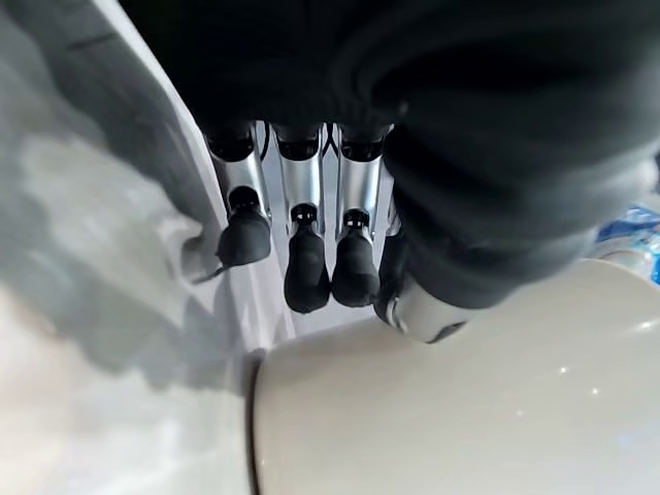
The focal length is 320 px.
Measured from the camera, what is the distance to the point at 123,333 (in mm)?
79

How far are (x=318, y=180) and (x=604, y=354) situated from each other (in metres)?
0.145

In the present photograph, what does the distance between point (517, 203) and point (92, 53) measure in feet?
0.360

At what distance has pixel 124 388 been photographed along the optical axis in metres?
0.076

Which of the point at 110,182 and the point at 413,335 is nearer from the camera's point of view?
the point at 110,182

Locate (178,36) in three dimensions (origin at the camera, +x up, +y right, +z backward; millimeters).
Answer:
(48, -33, -66)

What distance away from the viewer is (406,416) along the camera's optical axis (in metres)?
0.138

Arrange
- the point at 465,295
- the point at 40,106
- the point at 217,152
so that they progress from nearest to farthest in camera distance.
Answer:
the point at 40,106 → the point at 465,295 → the point at 217,152

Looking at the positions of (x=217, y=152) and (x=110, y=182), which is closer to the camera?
(x=110, y=182)

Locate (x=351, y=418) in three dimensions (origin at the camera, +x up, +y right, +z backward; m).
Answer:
(-0.067, 0.006, -0.143)

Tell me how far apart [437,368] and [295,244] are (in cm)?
8.8

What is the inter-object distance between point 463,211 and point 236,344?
0.121 m

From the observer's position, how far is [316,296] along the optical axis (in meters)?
0.146

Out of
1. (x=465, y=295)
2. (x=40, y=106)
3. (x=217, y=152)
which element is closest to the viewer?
(x=40, y=106)

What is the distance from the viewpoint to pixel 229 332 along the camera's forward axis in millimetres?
146

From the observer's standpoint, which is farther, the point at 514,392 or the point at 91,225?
the point at 514,392

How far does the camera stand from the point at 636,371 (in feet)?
0.426

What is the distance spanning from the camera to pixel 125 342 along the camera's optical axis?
0.079 meters

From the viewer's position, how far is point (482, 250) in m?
0.076

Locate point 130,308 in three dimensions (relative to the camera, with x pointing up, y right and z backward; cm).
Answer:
(-1.1, -5.3, -8.3)

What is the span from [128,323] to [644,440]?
18.2 centimetres

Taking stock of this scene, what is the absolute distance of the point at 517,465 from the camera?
0.127 metres

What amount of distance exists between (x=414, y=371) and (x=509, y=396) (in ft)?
0.132
